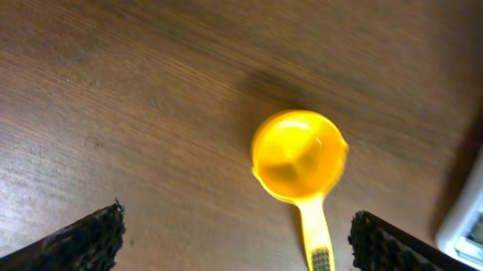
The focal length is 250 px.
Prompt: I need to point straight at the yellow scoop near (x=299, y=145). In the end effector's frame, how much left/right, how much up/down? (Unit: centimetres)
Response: The gripper should go 4.7 centimetres right and 2.2 centimetres down.

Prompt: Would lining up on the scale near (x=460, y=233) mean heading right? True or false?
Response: True

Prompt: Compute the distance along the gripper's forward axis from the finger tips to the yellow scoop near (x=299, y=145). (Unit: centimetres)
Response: 10.4 centimetres more.

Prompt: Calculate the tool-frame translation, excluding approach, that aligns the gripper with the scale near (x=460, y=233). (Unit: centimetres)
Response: To line the gripper up with the scale near (x=460, y=233) in its own frame, it should move 18.2 centimetres right and 9.0 centimetres down.

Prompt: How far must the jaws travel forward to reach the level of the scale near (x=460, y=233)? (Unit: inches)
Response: 2.9 inches ahead.

